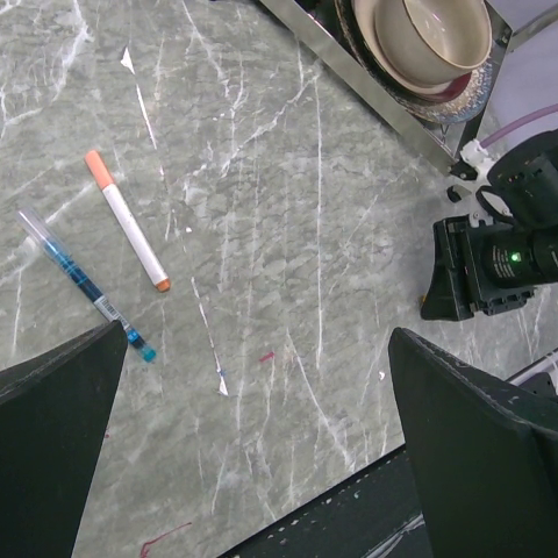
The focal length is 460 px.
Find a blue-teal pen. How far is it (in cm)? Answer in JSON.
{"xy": [85, 283], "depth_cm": 33.1}
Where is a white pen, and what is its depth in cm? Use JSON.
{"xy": [127, 220], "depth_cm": 35.9}
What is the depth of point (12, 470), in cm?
8.6
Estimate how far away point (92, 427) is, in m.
0.123
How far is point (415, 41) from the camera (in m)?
0.481
